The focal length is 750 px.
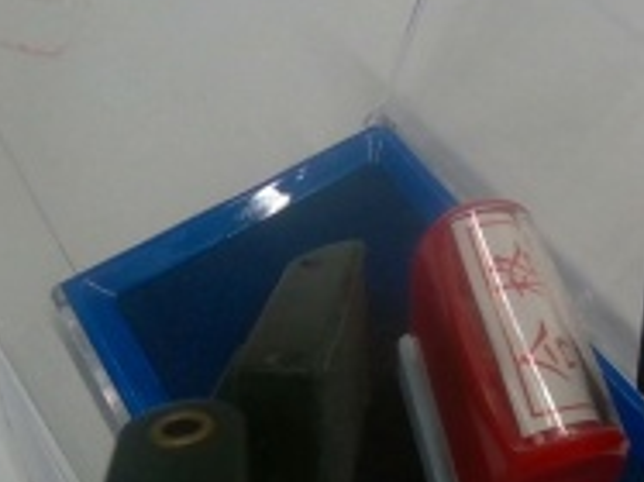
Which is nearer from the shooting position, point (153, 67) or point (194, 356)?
point (194, 356)

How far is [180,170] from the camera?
20.5cm

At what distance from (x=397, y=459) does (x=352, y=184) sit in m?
0.067

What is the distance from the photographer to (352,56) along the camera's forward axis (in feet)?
0.738

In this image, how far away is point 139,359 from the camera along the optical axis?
15.5 centimetres

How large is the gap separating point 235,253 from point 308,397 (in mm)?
95

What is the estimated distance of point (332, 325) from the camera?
84 mm

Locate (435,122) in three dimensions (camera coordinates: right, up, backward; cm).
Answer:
(3.2, 3.3, -20.6)

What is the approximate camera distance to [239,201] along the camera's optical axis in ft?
0.575

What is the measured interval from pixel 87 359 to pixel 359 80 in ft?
0.357

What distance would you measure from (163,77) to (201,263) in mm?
81

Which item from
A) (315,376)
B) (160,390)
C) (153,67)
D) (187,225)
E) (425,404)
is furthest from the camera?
(153,67)

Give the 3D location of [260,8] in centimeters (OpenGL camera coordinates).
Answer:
(-1.8, 7.2, -24.1)

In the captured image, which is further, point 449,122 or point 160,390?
point 449,122

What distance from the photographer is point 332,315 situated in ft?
0.283

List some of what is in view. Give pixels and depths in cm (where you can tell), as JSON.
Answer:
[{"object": "upright red stamp", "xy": [511, 366]}, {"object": "blue tray", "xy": [156, 301], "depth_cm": 16.3}]

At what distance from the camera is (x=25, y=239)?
0.645ft

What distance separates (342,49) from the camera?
22.7 cm
